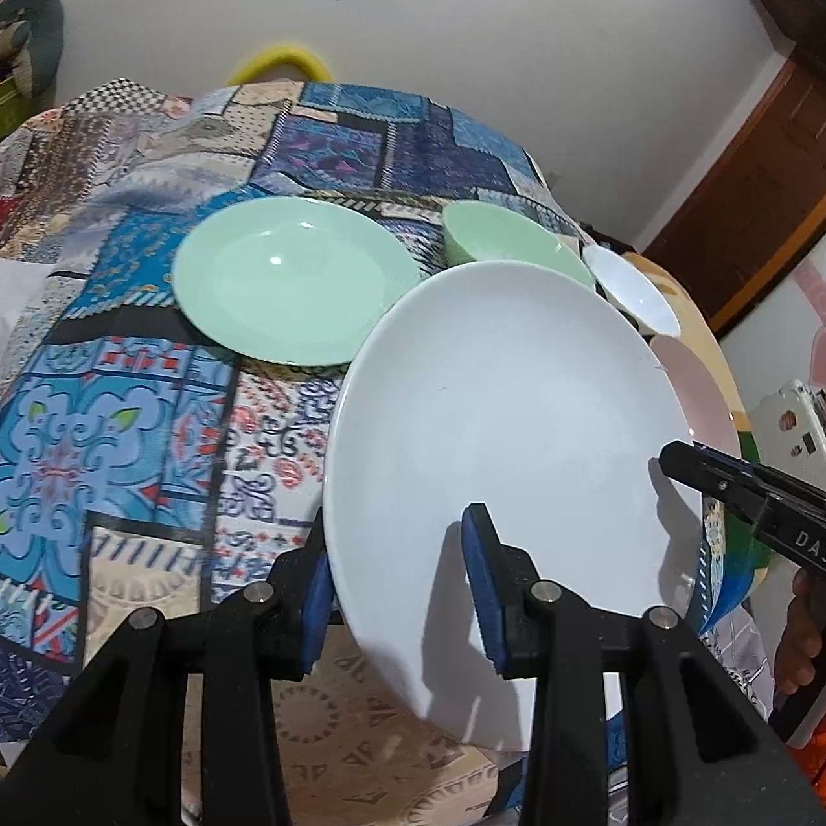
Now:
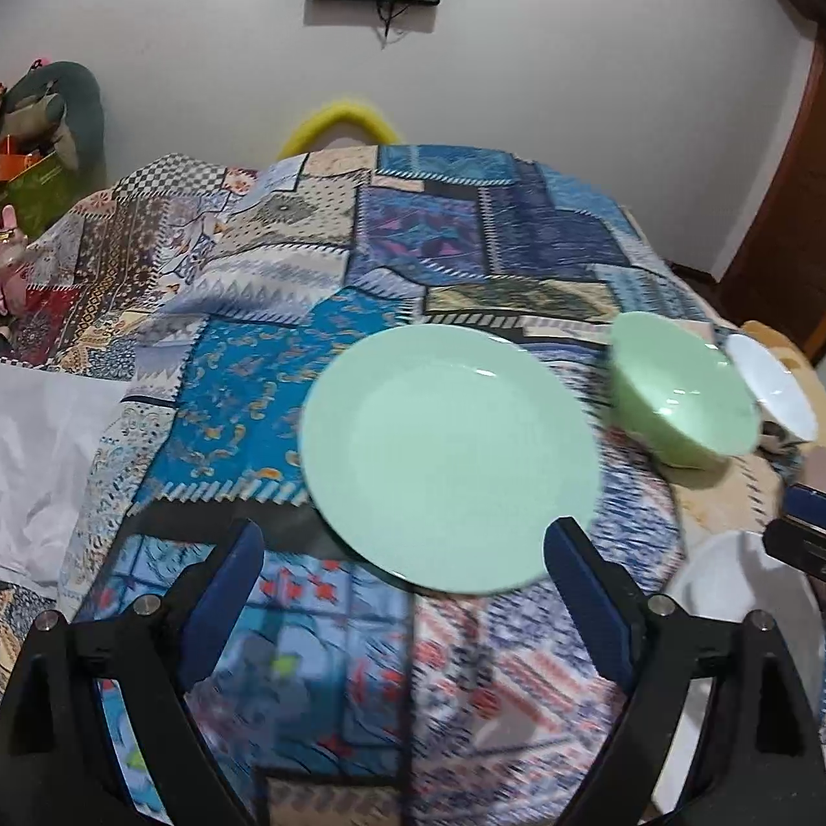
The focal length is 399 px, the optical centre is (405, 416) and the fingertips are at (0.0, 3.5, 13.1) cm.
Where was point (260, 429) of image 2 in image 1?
[150, 262]
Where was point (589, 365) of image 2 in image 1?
[433, 240]
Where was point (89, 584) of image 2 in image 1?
out of view
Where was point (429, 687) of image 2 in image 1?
[240, 449]
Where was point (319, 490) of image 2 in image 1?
[181, 289]
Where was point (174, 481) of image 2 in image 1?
[78, 306]
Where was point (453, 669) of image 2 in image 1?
[263, 436]
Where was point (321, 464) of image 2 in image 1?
[187, 275]
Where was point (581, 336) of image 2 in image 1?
[431, 220]
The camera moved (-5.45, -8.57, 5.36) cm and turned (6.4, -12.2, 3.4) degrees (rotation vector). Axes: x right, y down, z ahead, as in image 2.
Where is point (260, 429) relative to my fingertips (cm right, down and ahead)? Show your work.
Match in image 1: (150, 262)
Lens distortion: too large to triangulate
Depth by eye ≈ 23.5 cm
Right of the camera ≈ -9.0 cm
Down from the camera ≈ 0.8 cm
From the fingertips = (right, down, depth) - fingertips = (-9.0, 0.8, 23.5) - (0.0, 3.5, 13.1) = (-9.0, -2.7, 10.4) cm
Is that point where the fingertips would close? no
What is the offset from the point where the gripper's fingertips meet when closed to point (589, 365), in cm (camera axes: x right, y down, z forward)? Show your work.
Match in image 1: (433, 240)
Lens distortion: too large to triangulate
Depth by eye ≈ 28.9 cm
Right of the camera ≈ 14.4 cm
Down from the camera ≈ -4.0 cm
From the fingertips = (right, down, depth) - fingertips = (14.4, -4.0, 28.9) - (0.0, 3.5, 13.1) = (14.4, -7.5, 15.8) cm
Is that point where the fingertips would close? no
